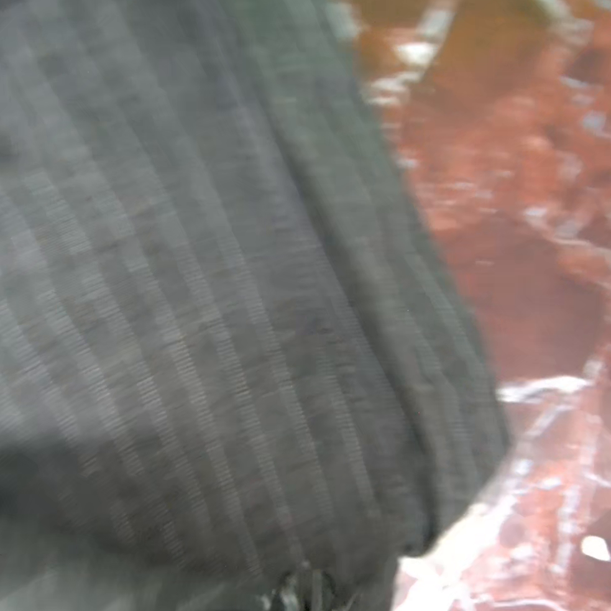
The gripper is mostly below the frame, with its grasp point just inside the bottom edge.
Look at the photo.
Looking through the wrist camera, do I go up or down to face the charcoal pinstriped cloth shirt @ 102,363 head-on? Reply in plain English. To line up on the charcoal pinstriped cloth shirt @ 102,363, the camera view shows the gripper should go up.
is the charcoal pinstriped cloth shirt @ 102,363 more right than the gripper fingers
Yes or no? No
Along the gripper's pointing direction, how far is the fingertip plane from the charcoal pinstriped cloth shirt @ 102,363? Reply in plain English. In the gripper's forward direction, the gap from the tips to the charcoal pinstriped cloth shirt @ 102,363 measures 3.3 centimetres.
